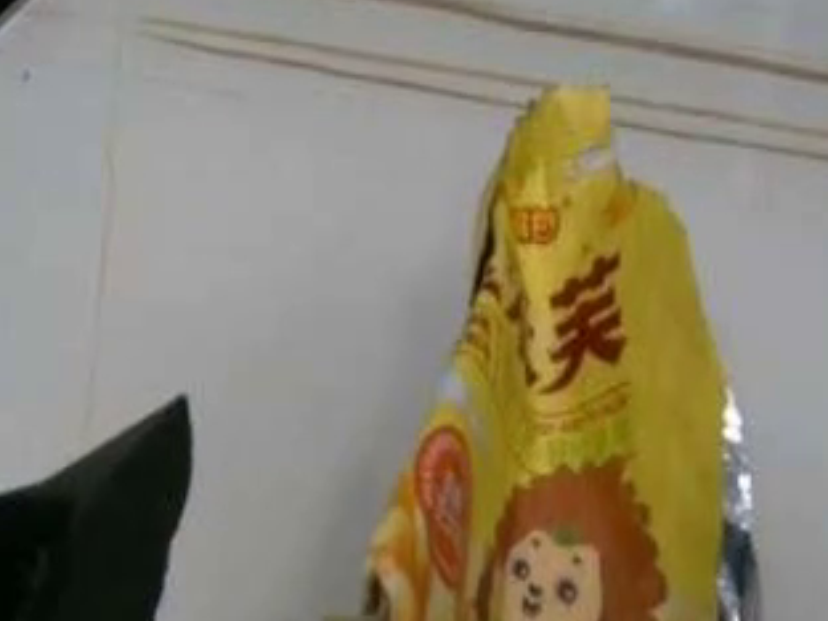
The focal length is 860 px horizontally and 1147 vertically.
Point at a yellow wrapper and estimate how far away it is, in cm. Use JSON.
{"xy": [603, 338], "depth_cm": 13.0}
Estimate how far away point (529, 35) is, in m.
0.230
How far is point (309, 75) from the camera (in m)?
0.220
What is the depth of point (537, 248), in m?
0.136
